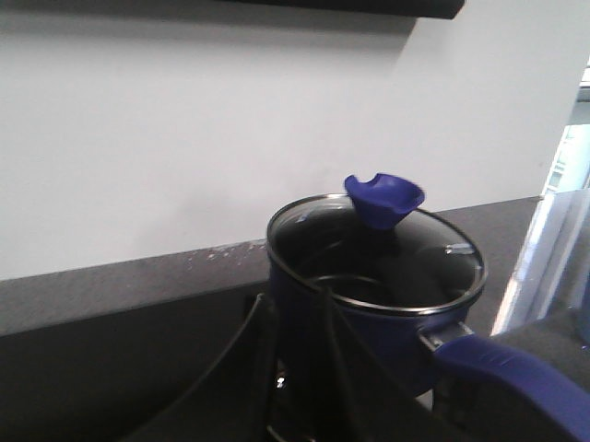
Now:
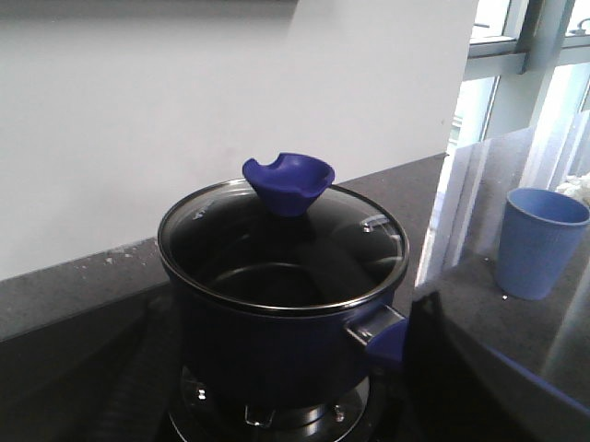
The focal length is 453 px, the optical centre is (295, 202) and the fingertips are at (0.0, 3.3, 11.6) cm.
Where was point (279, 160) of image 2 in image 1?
[375, 179]
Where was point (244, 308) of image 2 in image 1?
[334, 299]
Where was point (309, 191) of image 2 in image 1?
[400, 207]
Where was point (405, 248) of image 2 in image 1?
[483, 274]
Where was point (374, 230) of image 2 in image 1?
[456, 254]
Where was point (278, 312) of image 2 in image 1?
[362, 308]
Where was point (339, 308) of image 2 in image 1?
[415, 314]
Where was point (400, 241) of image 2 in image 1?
[480, 270]
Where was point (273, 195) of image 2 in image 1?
[368, 208]
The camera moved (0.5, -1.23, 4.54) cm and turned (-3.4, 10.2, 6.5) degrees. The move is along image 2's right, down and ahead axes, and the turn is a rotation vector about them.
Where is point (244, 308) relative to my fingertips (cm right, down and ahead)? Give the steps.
Same point in image 1: (334, 299)
Lens distortion: small
With the camera's turn undone = (334, 299) rotated by (3.4, -10.2, -6.5) degrees = (262, 271)
Disparity in y = 271 - 308 = -37 px
Pixels from centre = 271 - 202 = 69 px
Depth = (focal length * move down - pixels from centre * move ahead) / disparity = (453 * (-1.23) - 69 * 4.54) / (-37) = (-557.19 - 313.26) / (-37) = -870.45 / (-37) = 23.5 cm
Right of the camera = (x - centre x) * depth / focal length = (244 - 295) * 23.5 / 453 = -2.6 cm
Down from the camera = (y - centre y) * depth / focal length = (308 - 202) * 23.5 / 453 = 5.5 cm
Offset = (right, down, depth) - fingertips = (-2.6, 5.5, 23.5) - (0.0, 3.3, 11.6) = (-2.6, 2.2, 11.9) cm
If I closed now, would that point be between the fingertips? no
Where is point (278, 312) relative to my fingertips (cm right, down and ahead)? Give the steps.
Same point in image 1: (362, 308)
Lens distortion: small
With the camera's turn undone = (362, 308) rotated by (3.4, -10.2, -6.5) degrees = (290, 275)
Disparity in y = 275 - 312 = -37 px
Pixels from centre = 275 - 202 = 73 px
Depth = (focal length * move down - pixels from centre * move ahead) / disparity = (453 * (-1.23) - 73 * 4.54) / (-37) = (-557.19 - 331.42) / (-37) = -888.61 / (-37) = 24.0 cm
Right of the camera = (x - centre x) * depth / focal length = (278 - 295) * 24.0 / 453 = -0.9 cm
Down from the camera = (y - centre y) * depth / focal length = (312 - 202) * 24.0 / 453 = 5.8 cm
Offset = (right, down, depth) - fingertips = (-0.9, 5.8, 24.0) - (0.0, 3.3, 11.6) = (-0.9, 2.5, 12.4) cm
If I closed now, would that point be between the fingertips? no
